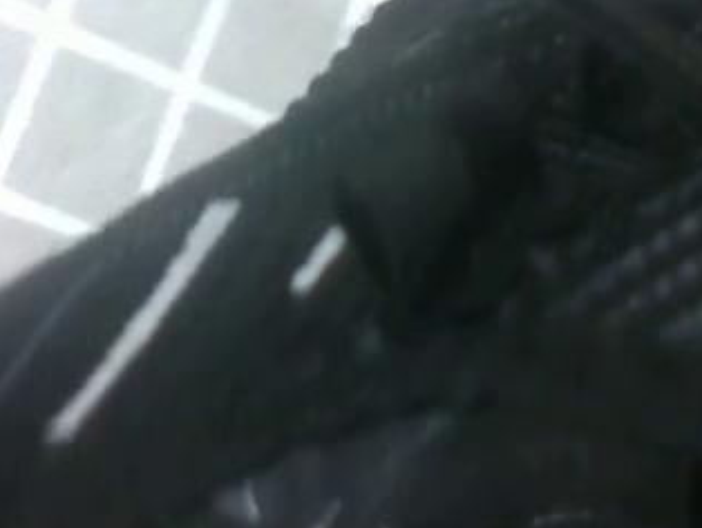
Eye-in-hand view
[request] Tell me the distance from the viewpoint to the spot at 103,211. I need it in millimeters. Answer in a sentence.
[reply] The camera sees the spot at 103,211 at a depth of 352 mm.
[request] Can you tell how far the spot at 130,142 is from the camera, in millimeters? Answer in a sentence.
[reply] The camera is separated from the spot at 130,142 by 355 mm.
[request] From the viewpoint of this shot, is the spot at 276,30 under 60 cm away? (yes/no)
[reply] yes
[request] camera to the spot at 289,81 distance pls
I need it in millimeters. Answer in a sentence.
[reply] The spot at 289,81 lies at roughly 373 mm from the camera.
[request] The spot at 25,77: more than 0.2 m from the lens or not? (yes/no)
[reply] yes
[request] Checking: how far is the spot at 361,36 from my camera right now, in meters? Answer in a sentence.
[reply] From the lens, the spot at 361,36 is about 0.373 m away.
